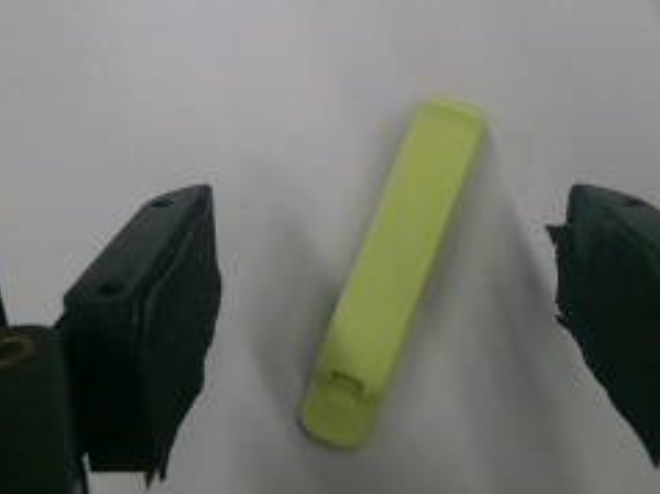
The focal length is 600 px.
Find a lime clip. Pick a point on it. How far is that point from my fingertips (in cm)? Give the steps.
Where the fingertips would meet: pixel (386, 222), depth ≈ 11.2 cm
Lime clip: pixel (390, 271), depth ≈ 10.9 cm
Ahead = object depth − fingertip depth = 10.9 − 11.2 = -0.3 cm
Right of the fingertips ≈ 0.1 cm
Down from the fingertips ≈ 0.9 cm
Total distance = √(ahead² + right² + down²) = √((-0.3)² + 0.1² + 0.9²) = 1.0 cm
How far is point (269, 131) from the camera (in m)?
0.125
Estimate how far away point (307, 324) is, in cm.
11.7
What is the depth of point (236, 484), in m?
0.114
